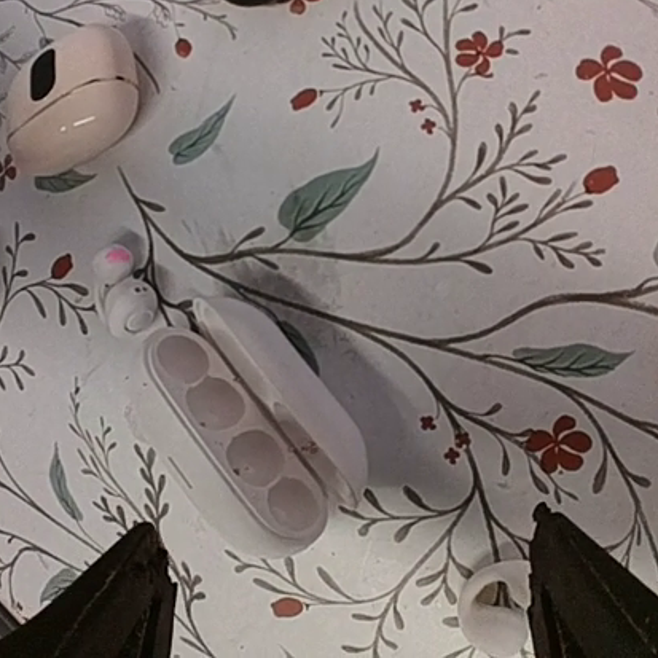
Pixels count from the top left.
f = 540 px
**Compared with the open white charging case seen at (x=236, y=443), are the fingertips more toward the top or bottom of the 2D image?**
The fingertips are closer to the bottom edge than the open white charging case seen at (x=236, y=443).

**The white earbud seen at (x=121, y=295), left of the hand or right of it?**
Left, that's it.

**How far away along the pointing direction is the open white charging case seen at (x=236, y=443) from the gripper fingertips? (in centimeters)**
Around 3cm to go.

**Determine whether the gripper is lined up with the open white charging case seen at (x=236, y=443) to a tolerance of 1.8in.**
yes

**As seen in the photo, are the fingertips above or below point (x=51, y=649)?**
In the photo, the fingertips are above point (x=51, y=649).

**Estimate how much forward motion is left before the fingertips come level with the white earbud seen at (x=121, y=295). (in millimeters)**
66mm in the pointing direction.

